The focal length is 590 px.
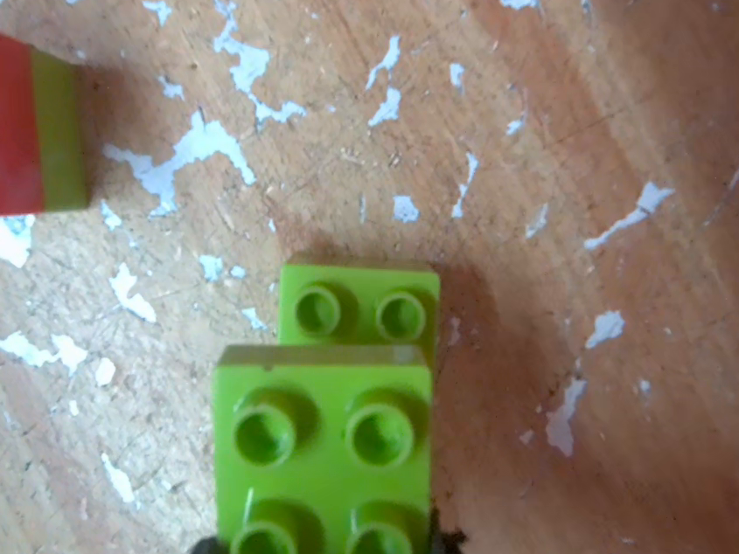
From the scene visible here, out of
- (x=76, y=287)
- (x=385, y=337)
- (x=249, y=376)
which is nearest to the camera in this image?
(x=249, y=376)

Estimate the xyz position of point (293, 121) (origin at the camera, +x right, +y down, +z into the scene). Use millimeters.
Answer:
(-18, -33, 130)

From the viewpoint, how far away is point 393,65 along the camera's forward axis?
12.9 centimetres

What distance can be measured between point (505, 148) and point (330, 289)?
0.05 metres

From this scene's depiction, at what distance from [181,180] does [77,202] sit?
2.3cm

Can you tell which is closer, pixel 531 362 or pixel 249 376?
pixel 249 376

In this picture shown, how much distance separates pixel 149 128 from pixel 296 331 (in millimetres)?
56

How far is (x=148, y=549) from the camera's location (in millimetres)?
141

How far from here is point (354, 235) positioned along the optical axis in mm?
133

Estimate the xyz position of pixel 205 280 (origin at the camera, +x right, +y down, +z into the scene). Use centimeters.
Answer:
(-3.8, 0.1, 13.4)

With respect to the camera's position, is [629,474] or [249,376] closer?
[249,376]

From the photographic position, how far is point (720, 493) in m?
0.14

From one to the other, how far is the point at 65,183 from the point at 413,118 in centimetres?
7.7

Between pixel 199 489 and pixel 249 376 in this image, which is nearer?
pixel 249 376

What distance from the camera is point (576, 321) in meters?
0.14

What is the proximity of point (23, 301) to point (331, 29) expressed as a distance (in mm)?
93

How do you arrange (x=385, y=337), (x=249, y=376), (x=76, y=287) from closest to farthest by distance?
(x=249, y=376), (x=385, y=337), (x=76, y=287)

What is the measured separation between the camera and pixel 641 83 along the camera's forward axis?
13.1 centimetres

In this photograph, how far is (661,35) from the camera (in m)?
0.13

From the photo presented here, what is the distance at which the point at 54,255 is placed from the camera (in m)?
0.13

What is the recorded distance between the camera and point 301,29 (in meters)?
0.13

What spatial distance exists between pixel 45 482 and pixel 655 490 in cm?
14.2

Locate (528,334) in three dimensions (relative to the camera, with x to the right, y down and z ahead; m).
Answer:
(0.035, 0.012, 0.137)
